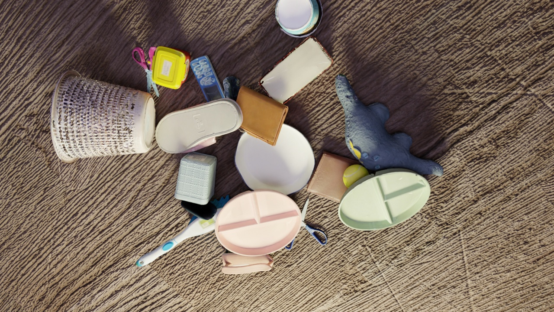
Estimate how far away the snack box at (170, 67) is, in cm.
96.3
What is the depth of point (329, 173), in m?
1.01
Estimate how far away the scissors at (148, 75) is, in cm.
101.3
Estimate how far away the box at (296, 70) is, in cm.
92.8
